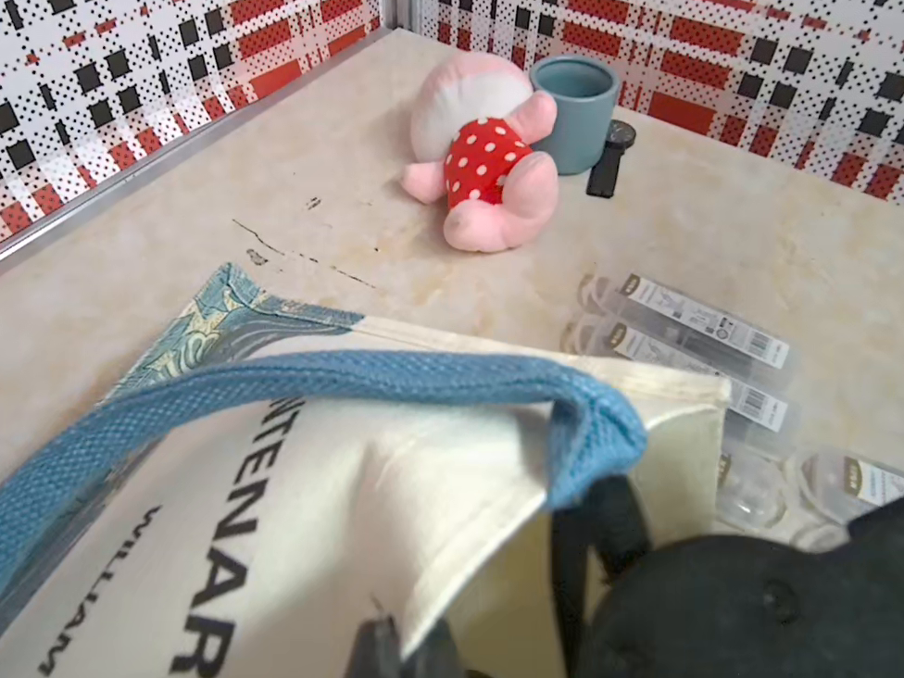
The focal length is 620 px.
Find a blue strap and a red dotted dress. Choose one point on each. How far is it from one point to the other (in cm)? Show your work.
Blue strap: pixel (596, 435), depth ≈ 11.1 cm
Red dotted dress: pixel (484, 154), depth ≈ 47.9 cm
Offset across the image ≈ 13.2 cm
Depth offset = 47.9 - 11.1 = 36.8 cm
Straight-line distance = √(offset across the image² + depth offset²) = √(13.2² + 36.8²) = 39.1 cm
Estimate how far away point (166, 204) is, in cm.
55.5
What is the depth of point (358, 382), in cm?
13.4
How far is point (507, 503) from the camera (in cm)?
10.6
